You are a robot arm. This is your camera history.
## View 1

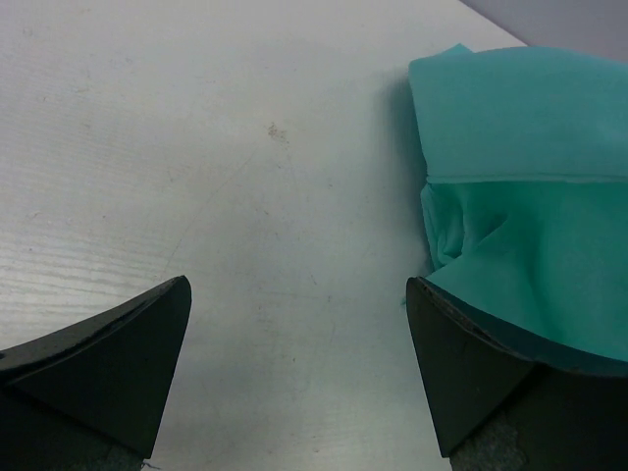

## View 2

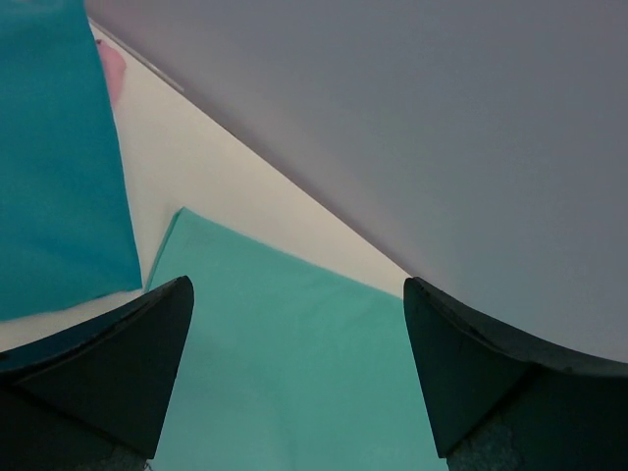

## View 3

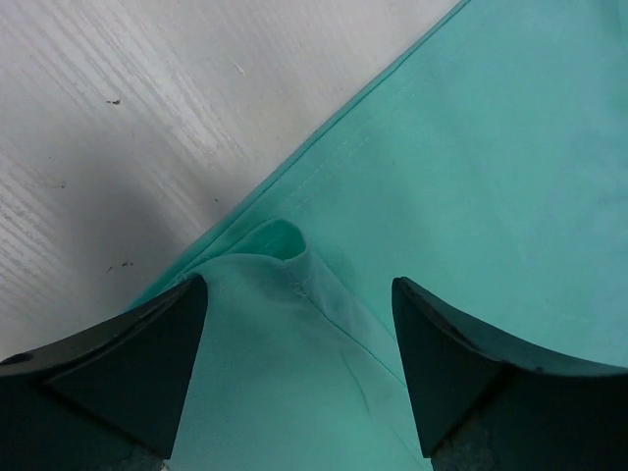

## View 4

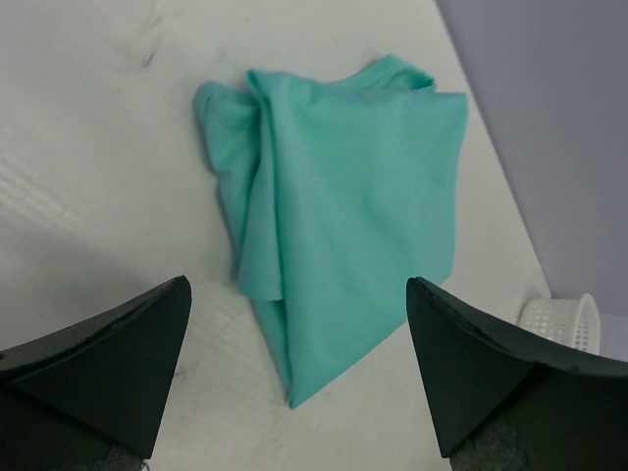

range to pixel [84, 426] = 8.1 centimeters
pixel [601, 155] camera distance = 46.2 centimeters
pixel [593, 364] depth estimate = 6.7 centimeters
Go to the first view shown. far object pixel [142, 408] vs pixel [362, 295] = Pixel [362, 295]
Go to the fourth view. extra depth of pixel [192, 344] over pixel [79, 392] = 14.6 centimeters
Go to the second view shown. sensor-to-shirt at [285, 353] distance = 39.7 centimeters
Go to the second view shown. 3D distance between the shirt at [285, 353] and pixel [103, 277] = 18.8 centimeters
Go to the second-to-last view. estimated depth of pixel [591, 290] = 27.7 centimeters
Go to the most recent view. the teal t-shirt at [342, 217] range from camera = 27.7 centimeters
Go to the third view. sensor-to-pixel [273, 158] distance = 15.4 centimeters
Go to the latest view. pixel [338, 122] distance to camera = 26.4 centimeters
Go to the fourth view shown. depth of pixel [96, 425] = 8.5 centimeters
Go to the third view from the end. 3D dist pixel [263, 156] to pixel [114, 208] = 17.4 centimeters
